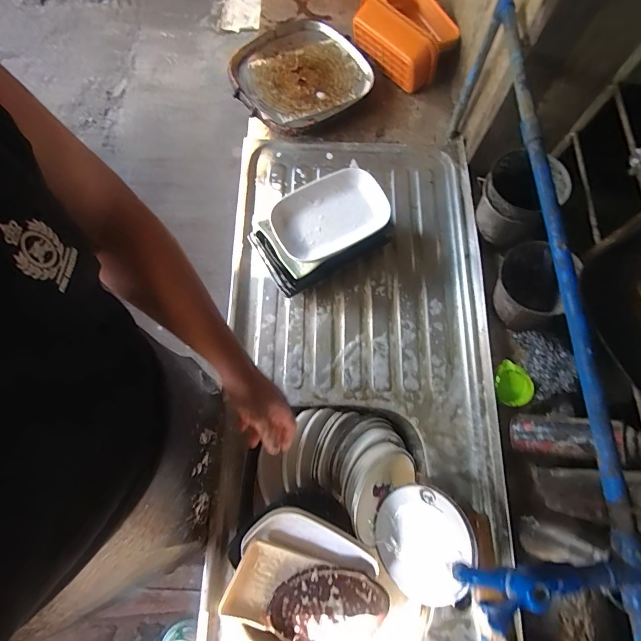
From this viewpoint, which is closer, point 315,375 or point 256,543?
point 256,543

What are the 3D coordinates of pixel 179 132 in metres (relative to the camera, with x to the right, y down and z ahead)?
(-0.635, -0.844, 1.746)

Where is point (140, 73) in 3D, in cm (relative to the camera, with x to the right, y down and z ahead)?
(-85.3, -117.2, 184.1)

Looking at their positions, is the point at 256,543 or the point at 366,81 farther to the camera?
the point at 366,81

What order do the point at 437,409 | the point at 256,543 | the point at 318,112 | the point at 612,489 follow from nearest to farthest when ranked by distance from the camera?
1. the point at 612,489
2. the point at 256,543
3. the point at 437,409
4. the point at 318,112

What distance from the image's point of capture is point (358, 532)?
0.646 metres

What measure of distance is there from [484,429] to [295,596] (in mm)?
431

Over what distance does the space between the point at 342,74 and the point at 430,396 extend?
78.3 centimetres

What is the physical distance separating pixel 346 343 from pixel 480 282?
310mm

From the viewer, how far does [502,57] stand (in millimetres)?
698

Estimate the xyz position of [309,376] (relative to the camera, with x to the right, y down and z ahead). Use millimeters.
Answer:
(-22, 107, 746)

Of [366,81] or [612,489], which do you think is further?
[366,81]

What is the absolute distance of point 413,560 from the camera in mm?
647

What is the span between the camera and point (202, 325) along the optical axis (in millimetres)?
505

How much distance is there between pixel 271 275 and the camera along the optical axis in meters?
0.788

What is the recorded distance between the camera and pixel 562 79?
667mm

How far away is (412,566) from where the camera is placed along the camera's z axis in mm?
645

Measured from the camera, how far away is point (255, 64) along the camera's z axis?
3.077 ft

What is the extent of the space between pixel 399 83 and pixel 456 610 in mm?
1095

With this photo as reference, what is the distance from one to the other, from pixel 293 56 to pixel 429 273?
0.628m

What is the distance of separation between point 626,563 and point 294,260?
0.604 m

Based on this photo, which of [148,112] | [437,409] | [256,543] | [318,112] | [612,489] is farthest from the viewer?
[148,112]

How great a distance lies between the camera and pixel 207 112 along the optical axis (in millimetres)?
1704
